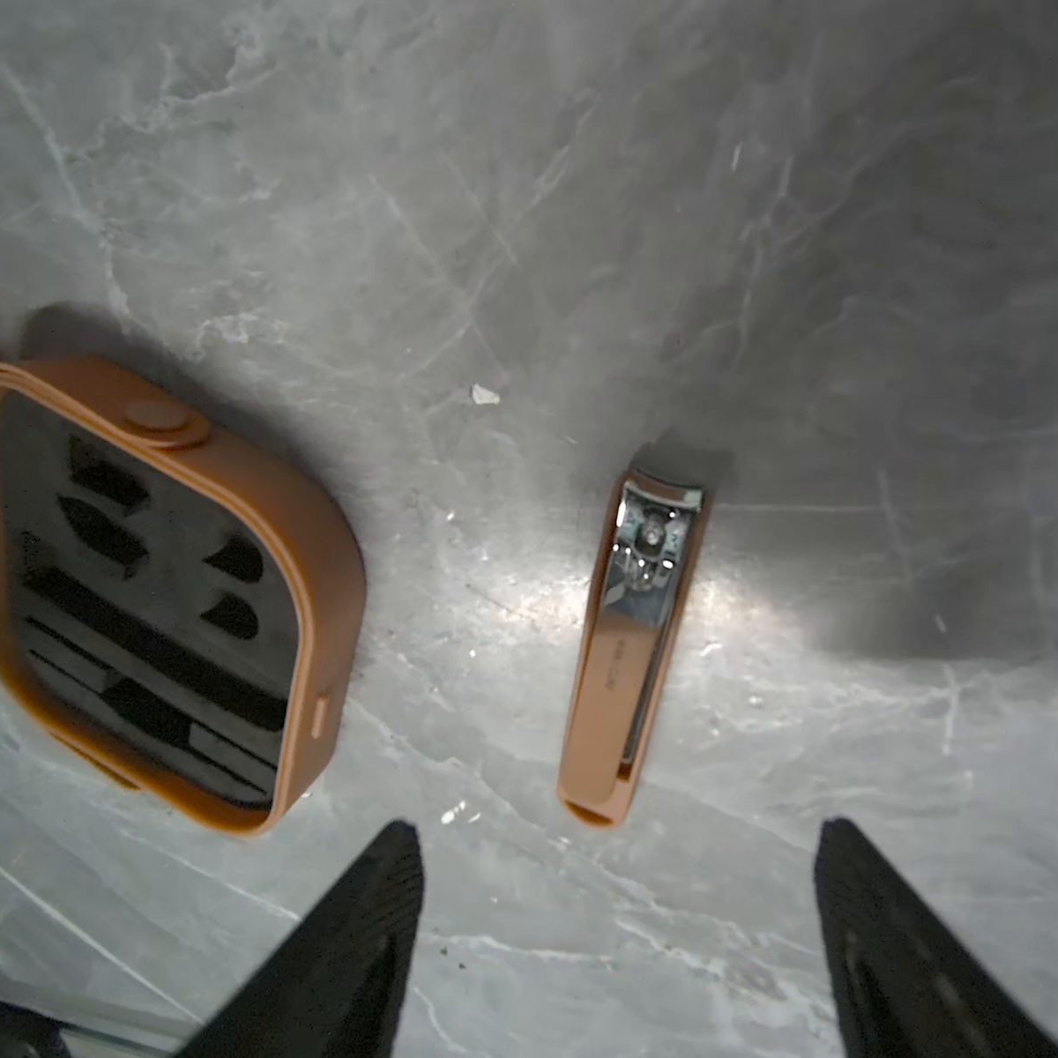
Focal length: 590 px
the brown-handled clipper near column 642, row 575 real width - 19 millimetres
the brown-handled clipper near column 642, row 575 z-depth - 128 millimetres
